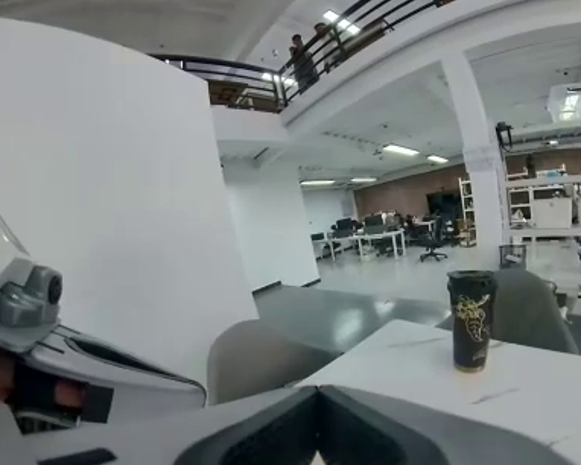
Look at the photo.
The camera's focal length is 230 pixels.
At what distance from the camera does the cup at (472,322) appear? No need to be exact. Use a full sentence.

Looking through the camera, the cup at (472,322) is about 0.30 metres away.

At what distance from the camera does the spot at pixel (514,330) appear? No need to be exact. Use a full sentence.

Looking through the camera, the spot at pixel (514,330) is about 0.50 metres away.

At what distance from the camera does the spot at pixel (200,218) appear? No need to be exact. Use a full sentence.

Looking through the camera, the spot at pixel (200,218) is about 1.15 metres away.

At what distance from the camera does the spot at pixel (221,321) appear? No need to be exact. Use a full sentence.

Looking through the camera, the spot at pixel (221,321) is about 1.10 metres away.

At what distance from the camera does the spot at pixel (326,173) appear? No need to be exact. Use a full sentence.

Looking through the camera, the spot at pixel (326,173) is about 5.67 metres away.

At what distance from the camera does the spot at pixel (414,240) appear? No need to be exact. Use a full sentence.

Looking through the camera, the spot at pixel (414,240) is about 5.45 metres away.

